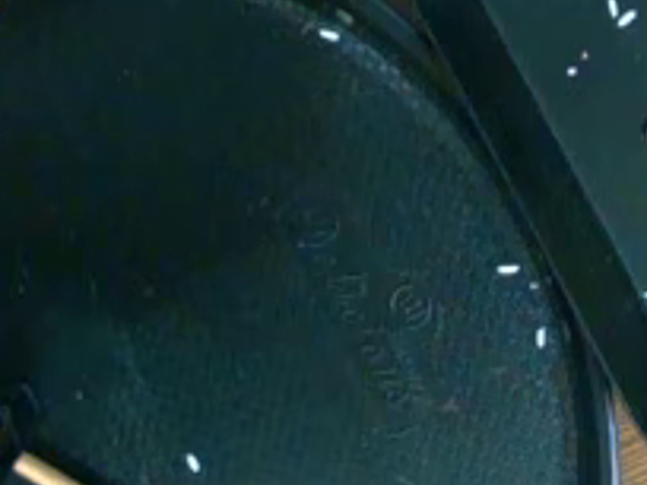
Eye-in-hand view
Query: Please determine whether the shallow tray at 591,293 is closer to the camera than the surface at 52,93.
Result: Yes.
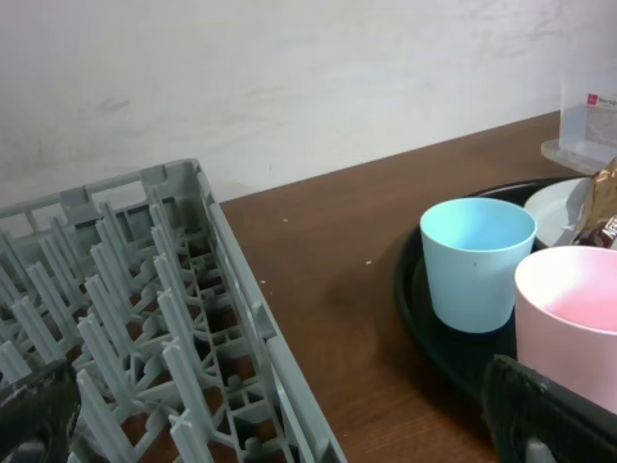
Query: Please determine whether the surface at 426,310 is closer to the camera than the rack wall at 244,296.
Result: No.
